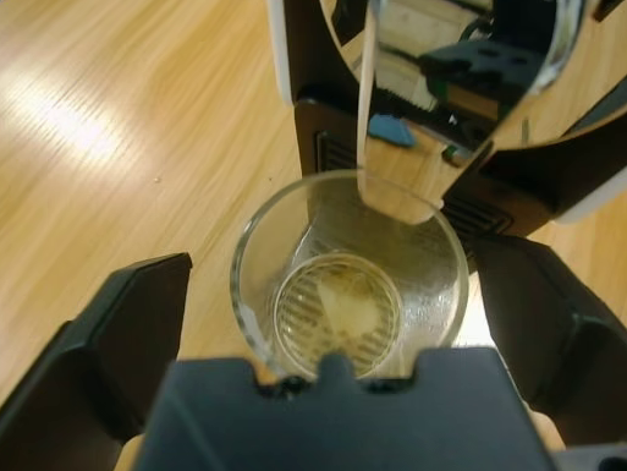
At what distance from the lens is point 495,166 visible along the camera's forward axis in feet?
0.330

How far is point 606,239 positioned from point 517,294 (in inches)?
7.76

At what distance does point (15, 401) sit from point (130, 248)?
0.180m

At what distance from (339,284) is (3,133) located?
0.254m

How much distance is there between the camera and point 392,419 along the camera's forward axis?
0.047 meters

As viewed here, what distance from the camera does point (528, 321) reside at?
0.087m

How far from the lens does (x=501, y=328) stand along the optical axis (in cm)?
10.0

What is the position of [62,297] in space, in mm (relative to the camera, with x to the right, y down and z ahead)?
(-146, 37, 215)

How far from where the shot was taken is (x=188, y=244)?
22.9cm

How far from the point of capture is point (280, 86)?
4.60 inches

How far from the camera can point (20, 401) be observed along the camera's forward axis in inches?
2.36

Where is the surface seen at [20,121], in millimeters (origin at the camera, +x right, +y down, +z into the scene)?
(-201, -77, 265)

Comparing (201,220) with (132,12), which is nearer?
(201,220)

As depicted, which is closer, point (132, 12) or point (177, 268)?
point (177, 268)

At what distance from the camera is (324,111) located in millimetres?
112

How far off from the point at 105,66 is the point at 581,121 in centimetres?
31.0

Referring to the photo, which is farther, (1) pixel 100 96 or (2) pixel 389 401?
(1) pixel 100 96
